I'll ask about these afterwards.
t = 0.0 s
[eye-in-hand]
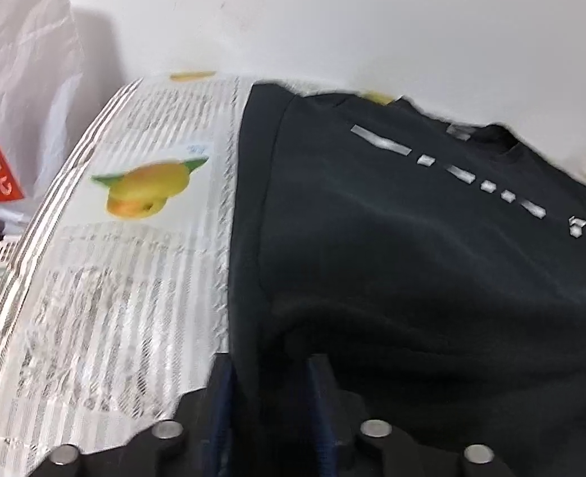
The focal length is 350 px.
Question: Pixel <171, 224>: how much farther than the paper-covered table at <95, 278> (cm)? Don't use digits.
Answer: four centimetres

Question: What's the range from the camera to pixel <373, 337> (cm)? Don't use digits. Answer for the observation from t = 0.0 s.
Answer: fifteen centimetres

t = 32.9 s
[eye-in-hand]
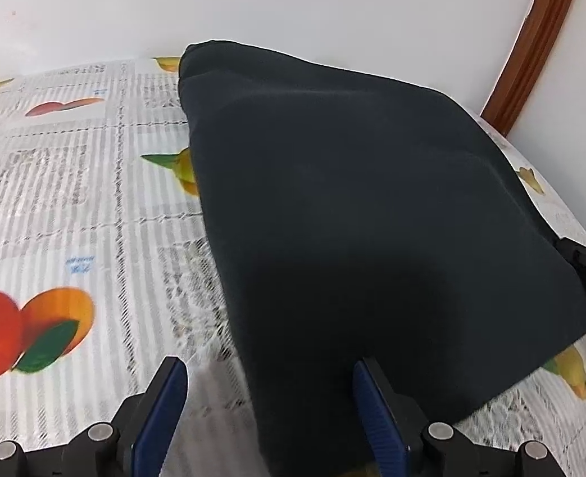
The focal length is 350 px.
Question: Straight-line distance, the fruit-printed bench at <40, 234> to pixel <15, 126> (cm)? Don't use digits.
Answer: sixteen centimetres

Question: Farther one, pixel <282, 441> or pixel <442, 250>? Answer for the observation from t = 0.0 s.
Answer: pixel <442, 250>

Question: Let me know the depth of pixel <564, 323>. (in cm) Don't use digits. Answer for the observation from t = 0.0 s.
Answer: eighteen centimetres

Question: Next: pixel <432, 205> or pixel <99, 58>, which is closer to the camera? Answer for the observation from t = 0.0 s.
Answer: pixel <432, 205>

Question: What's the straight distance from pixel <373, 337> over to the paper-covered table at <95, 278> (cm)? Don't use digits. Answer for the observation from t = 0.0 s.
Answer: fifteen centimetres

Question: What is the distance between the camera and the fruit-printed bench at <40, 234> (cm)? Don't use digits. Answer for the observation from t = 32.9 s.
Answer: seventeen centimetres

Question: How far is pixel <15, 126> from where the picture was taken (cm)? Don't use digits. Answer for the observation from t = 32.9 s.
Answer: twenty-four centimetres

